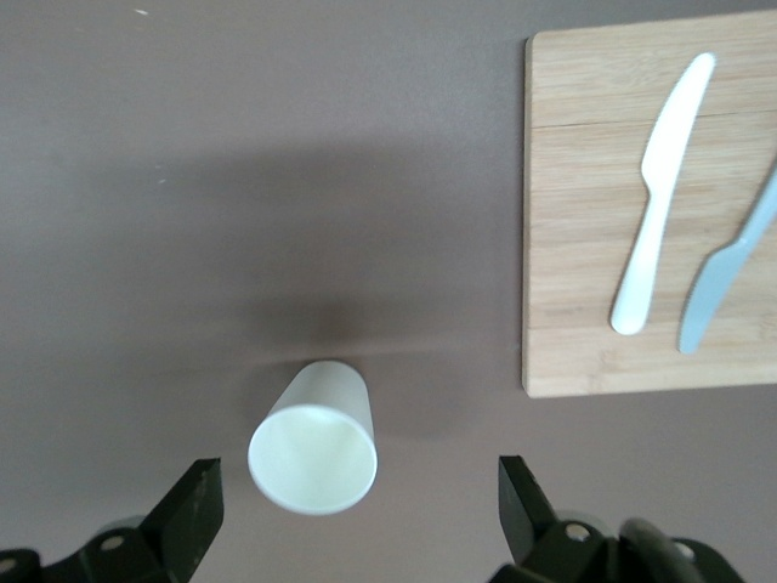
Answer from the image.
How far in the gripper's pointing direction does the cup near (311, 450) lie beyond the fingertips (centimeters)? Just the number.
15.4

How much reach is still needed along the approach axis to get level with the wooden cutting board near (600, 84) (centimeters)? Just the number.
13.0

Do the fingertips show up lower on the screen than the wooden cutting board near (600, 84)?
yes

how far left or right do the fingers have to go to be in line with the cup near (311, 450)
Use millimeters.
43 left

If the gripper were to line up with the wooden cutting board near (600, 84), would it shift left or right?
right

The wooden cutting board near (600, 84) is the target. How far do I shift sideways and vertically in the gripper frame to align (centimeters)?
13.5 right, 16.9 up

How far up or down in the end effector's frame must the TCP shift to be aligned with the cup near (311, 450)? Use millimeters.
66 down

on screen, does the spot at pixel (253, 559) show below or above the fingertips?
below

